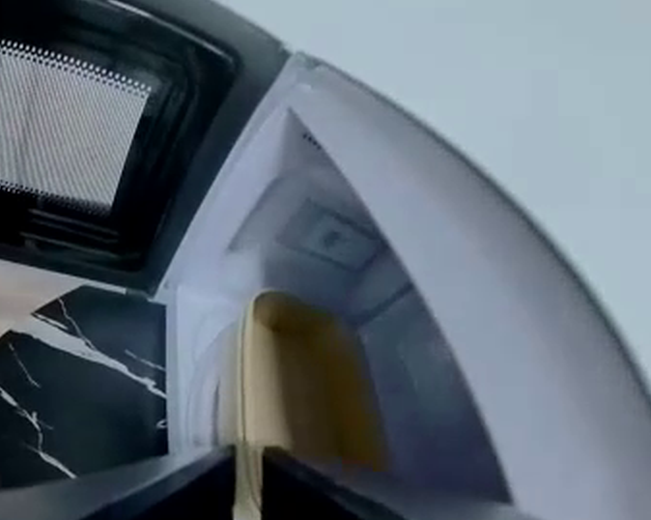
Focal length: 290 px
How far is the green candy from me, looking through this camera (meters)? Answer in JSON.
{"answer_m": null}
Let me know the depth of the dark table. Report lengths in meters. Answer in JSON.
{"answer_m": 0.145}
Check whether the distance from the camera to the surface at (242, 33) is below 0.3m. Answer in JSON.
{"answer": true}
For the log: distance between the surface at (66, 439) and the surface at (313, 196) (meters)? Answer in JSON.
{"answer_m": 0.258}
